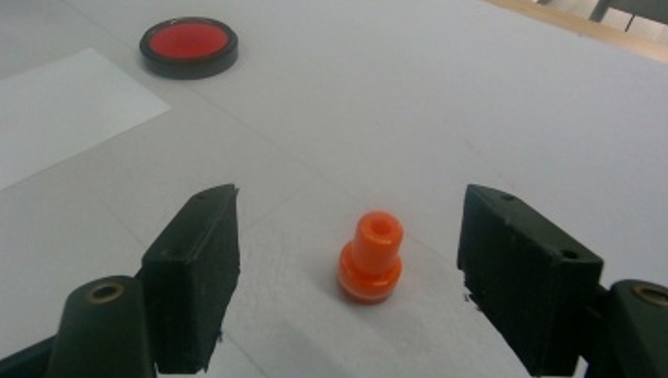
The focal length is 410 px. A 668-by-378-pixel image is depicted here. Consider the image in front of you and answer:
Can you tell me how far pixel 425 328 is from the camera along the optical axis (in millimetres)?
168

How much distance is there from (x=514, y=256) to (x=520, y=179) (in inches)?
6.75

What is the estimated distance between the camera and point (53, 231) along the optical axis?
7.19 inches

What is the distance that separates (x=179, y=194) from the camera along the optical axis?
20.4 cm

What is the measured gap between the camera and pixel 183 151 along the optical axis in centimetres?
22.6

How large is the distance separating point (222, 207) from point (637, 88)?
34.7 cm

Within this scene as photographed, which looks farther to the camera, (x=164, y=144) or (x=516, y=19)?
(x=516, y=19)

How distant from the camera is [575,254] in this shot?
0.071 m

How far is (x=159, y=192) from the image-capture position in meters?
0.204

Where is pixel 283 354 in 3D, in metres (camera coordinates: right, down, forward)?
(-0.020, 0.064, 0.155)

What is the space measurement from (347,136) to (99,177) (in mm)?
140

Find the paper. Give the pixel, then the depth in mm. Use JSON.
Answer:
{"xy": [12, 127], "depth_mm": 228}

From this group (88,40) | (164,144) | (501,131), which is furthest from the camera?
(88,40)

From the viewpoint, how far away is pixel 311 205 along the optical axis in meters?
0.207

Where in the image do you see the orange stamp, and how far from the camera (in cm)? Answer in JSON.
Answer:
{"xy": [371, 257], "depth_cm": 15.5}

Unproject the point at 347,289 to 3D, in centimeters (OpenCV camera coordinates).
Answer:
(0.5, 4.2, 16.9)

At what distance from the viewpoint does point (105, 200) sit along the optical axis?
0.648 feet

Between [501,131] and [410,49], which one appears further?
[410,49]

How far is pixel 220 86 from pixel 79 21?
0.154 meters
